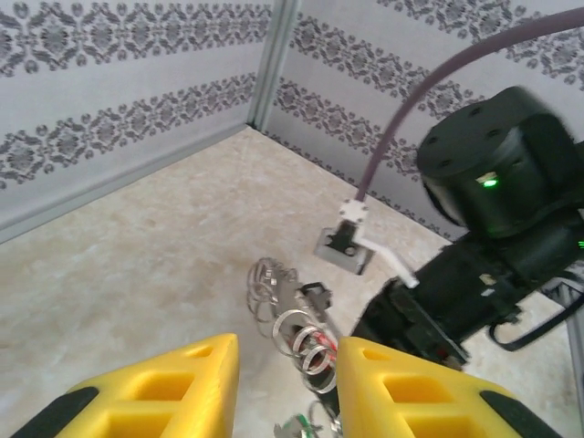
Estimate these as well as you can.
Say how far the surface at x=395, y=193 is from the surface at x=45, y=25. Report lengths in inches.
25.9
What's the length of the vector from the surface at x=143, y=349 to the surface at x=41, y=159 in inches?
10.9
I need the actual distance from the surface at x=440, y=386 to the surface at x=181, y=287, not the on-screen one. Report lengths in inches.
16.1
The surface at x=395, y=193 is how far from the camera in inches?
30.9
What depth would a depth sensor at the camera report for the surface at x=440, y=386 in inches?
2.6
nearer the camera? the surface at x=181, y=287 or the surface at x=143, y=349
surface at x=143, y=349
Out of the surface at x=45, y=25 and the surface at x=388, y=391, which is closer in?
surface at x=388, y=391
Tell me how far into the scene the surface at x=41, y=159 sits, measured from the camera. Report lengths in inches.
17.7
